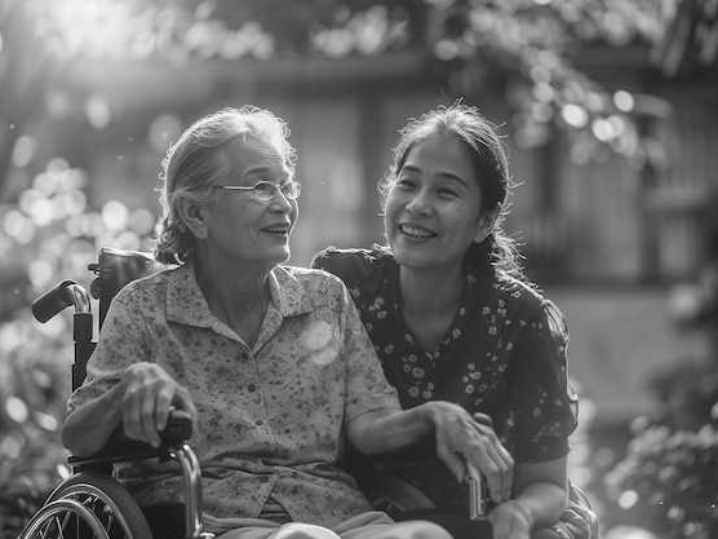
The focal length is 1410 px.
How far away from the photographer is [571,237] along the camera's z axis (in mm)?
15039

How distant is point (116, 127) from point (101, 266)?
11.3 m

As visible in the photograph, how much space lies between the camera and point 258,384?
329 cm

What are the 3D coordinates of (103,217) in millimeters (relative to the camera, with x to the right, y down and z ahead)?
(-1382, -280, 7676)

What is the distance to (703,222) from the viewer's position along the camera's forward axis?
15327mm

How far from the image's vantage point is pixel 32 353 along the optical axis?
739 cm

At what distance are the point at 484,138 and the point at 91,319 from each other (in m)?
1.11

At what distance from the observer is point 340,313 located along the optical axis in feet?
11.4

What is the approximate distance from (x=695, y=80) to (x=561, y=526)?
1231cm

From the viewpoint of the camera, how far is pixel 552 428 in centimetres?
339

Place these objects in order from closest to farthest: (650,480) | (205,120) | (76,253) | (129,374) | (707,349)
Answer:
1. (129,374)
2. (205,120)
3. (650,480)
4. (76,253)
5. (707,349)

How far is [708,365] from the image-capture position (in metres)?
12.3

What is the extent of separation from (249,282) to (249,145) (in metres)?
0.32

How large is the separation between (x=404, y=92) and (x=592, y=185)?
7.35ft

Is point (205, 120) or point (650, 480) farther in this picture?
point (650, 480)

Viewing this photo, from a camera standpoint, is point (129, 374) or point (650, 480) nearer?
point (129, 374)

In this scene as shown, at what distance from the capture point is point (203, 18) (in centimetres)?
781

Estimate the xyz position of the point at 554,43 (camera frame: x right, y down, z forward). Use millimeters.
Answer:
(1191, -1376, 8597)

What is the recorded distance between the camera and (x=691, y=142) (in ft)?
50.8

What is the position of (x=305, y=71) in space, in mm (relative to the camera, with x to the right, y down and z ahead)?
(-544, -2006, 14366)

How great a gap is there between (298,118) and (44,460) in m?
9.79

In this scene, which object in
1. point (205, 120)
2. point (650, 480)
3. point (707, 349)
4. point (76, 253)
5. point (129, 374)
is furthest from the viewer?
point (707, 349)

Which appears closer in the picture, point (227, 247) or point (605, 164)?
point (227, 247)
